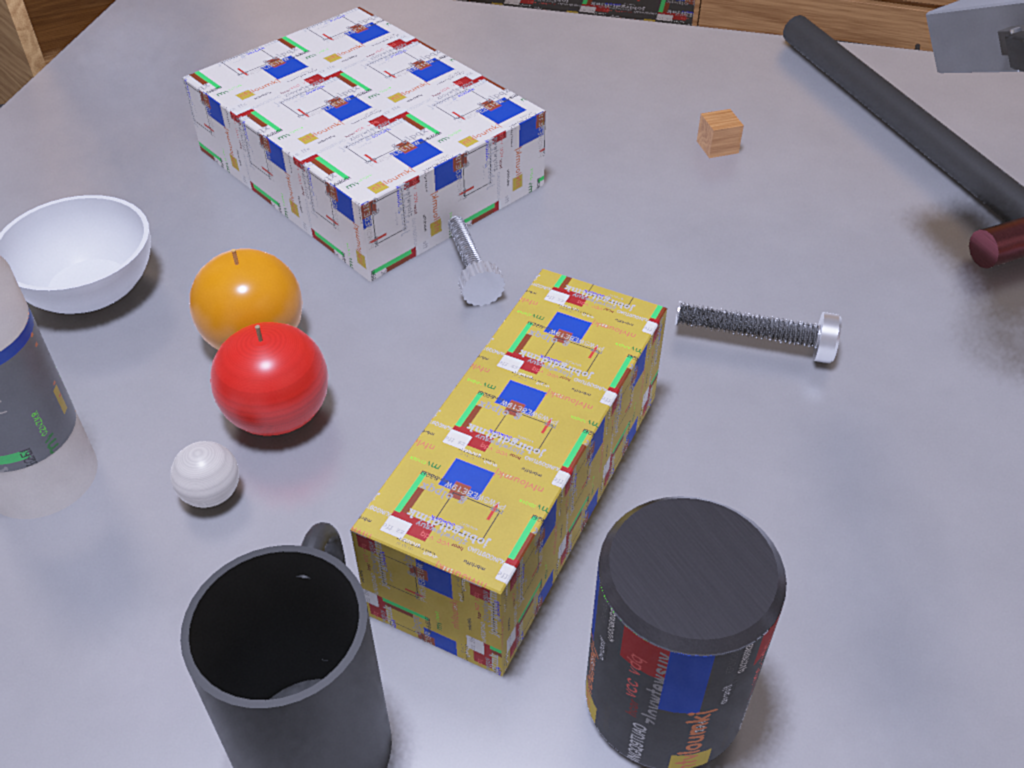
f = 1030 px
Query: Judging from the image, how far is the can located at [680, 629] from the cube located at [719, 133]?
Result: ~0.492 m
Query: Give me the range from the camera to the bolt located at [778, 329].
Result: ~0.629 m
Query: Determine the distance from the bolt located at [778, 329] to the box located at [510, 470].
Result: ~0.231 m
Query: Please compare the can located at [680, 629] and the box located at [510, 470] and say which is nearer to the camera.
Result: the can
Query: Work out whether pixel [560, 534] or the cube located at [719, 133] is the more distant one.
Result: the cube located at [719, 133]
